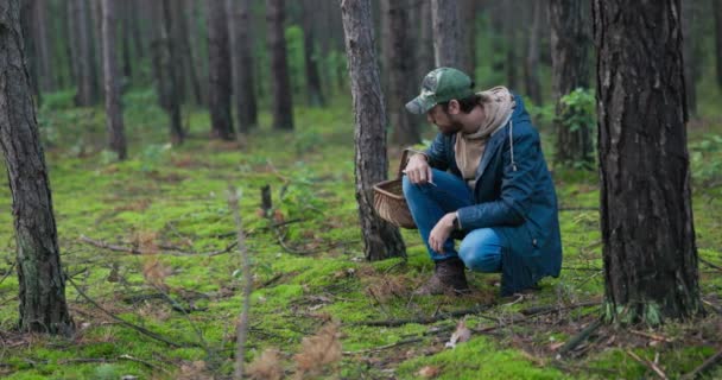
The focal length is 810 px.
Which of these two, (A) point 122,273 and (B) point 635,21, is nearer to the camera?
(B) point 635,21

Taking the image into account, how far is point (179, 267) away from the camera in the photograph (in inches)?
278

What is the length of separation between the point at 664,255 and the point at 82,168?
1226 cm

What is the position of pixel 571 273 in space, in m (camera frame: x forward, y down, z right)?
(5.63, 0.58, 1.46)

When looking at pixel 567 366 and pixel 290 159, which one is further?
pixel 290 159

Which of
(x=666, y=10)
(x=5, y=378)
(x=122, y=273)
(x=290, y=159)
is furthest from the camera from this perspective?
(x=290, y=159)

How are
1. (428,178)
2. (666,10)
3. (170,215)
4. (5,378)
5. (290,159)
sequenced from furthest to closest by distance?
(290,159) > (170,215) > (428,178) > (5,378) > (666,10)

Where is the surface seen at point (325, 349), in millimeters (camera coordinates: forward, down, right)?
(3439, 677, -149)

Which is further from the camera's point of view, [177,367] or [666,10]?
[177,367]

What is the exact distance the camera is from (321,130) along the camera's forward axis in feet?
75.1

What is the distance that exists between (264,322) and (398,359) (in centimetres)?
123

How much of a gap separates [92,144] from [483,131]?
15.5m

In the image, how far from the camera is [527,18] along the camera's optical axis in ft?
117

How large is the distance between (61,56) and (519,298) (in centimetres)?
4392

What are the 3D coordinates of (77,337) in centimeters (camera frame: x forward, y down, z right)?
(467, 85, -163)

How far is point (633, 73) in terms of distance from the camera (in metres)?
3.59

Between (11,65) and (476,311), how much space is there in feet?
9.67

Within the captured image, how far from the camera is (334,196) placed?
33.9 feet

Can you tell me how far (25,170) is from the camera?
4359 millimetres

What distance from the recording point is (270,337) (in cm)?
486

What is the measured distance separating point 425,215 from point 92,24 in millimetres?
41227

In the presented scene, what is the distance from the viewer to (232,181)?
501 inches

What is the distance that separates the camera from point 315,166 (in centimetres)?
1441
